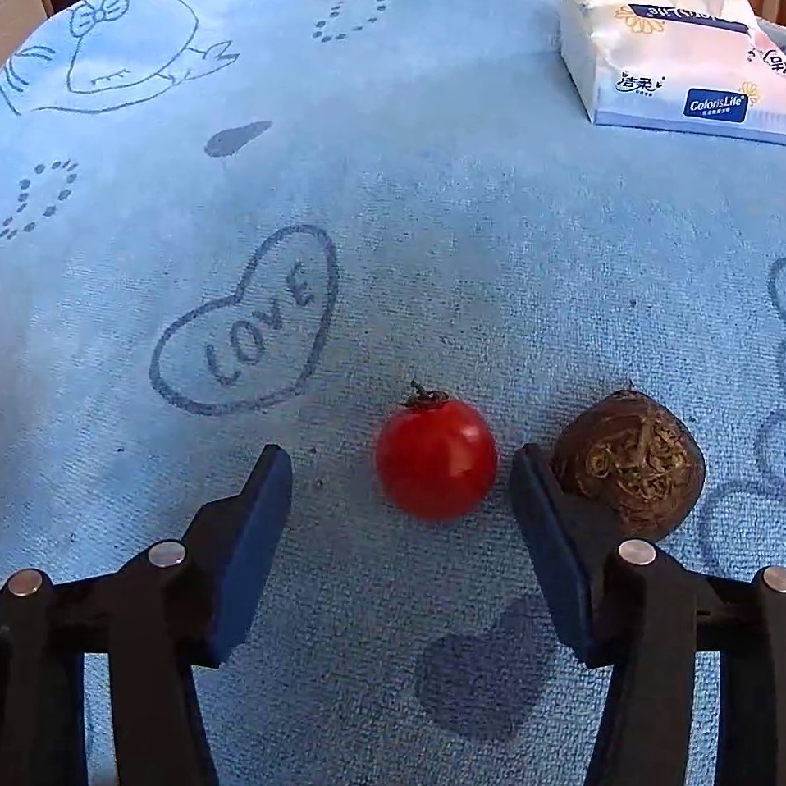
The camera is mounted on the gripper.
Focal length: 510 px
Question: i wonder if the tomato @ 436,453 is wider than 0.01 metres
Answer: Yes

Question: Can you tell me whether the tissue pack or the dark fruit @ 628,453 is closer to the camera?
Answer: dark fruit

